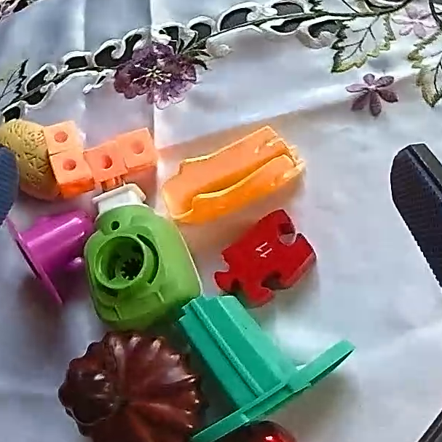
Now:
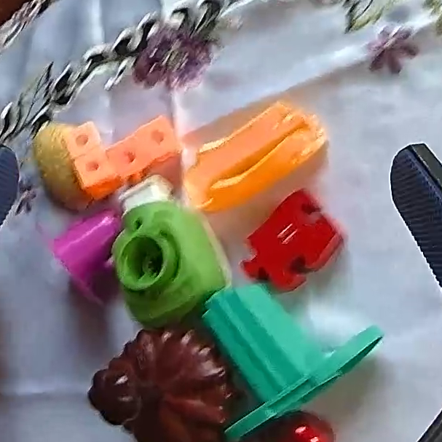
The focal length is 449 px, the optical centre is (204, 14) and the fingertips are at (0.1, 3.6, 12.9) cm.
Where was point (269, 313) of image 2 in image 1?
[243, 323]
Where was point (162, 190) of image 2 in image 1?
[138, 197]
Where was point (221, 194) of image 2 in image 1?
[201, 206]
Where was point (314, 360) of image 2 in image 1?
[288, 370]
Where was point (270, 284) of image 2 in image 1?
[242, 296]
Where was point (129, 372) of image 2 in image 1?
[101, 372]
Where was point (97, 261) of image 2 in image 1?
[63, 258]
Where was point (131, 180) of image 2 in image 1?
[105, 185]
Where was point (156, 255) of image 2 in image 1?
[133, 259]
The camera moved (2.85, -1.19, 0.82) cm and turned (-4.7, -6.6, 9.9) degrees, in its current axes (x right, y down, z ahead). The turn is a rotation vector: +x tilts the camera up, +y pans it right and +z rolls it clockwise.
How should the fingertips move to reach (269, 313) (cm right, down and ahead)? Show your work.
Same point in image 1: (243, 323)
Lens distortion: too large to triangulate
Depth ≈ 14.6 cm
Right of the camera ≈ 2.5 cm
Down from the camera ≈ 11.7 cm
From the fingertips = (right, down, depth) − fingertips = (2.5, 11.7, 14.6) − (0.1, 3.6, 12.9) = (2.4, 8.1, 1.7) cm
Between the fingers? no
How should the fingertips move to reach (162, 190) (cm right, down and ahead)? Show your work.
Same point in image 1: (138, 197)
Lens distortion: large, but it has little effect on this depth
Without the rotation = (138, 197) rotated by (4.7, 6.6, -9.9) degrees = (219, 158)
Disparity in x = 219 − 162 = 57 px
Pixels from centre = 219 − 204 = 15 px
Depth = (focal length × move right − pixels from centre × move ahead) ÷ disparity = (449 × 2.85 − 15 × 0.82) ÷ 57 = (1279.65 − 12.3) ÷ 57 = 1267.35 ÷ 57 = 22.2 cm
Right of the camera ≈ -2.2 cm
Down from the camera ≈ 9.3 cm
From the fingertips = (right, down, depth) − fingertips = (-2.2, 9.3, 22.2) − (0.1, 3.6, 12.9) = (-2.3, 5.7, 9.3) cm
Between the fingers? no
